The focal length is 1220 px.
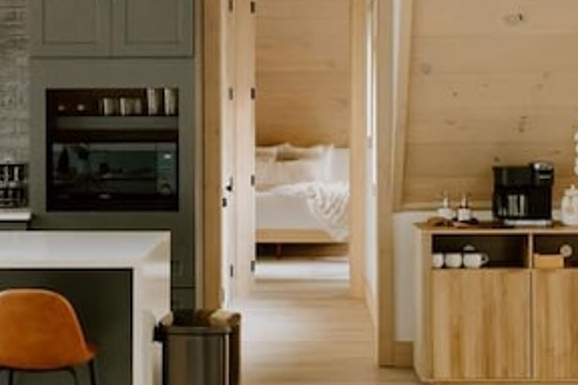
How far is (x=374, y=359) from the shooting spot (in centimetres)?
670

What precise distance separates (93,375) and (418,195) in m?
2.68

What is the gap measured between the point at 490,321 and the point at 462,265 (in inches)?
11.8

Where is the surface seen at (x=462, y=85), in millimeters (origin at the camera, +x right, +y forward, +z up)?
(846, 5981, 526)

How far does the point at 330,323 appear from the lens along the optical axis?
302 inches

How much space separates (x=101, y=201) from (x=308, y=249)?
4.75m

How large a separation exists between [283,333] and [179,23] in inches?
87.9

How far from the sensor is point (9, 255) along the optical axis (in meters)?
4.02

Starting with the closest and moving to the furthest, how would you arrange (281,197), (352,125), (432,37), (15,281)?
(15,281) → (432,37) → (352,125) → (281,197)

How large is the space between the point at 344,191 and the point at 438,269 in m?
4.19

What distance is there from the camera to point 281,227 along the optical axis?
33.6ft

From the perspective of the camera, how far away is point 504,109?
6090 mm

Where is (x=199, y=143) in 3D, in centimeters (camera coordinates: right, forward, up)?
(-46, 630, 26)

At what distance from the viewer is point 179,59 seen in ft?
19.8

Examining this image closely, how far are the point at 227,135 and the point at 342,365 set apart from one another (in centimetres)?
193

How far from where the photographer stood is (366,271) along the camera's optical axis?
8.36 m

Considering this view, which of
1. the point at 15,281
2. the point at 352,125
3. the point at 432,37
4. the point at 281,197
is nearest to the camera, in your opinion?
the point at 15,281

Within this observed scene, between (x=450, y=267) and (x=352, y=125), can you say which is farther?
(x=352, y=125)

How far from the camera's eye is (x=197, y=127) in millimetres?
6154

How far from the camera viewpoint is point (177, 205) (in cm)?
610

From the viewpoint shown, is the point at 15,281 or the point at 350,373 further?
the point at 350,373

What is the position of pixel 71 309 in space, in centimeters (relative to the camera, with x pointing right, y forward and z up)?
(-70, 391, -38)

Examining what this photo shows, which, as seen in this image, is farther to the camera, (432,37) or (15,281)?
(432,37)
